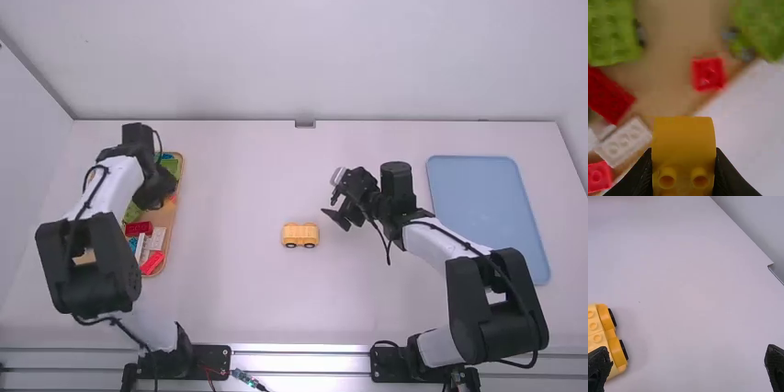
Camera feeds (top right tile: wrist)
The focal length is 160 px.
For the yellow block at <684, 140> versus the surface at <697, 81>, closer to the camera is the yellow block at <684, 140>.
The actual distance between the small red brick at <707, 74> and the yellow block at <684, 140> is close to 99 millimetres.
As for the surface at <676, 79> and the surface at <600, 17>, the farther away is the surface at <676, 79>.
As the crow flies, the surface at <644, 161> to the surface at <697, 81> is 108 millimetres.
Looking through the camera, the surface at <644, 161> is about 75 millimetres away.
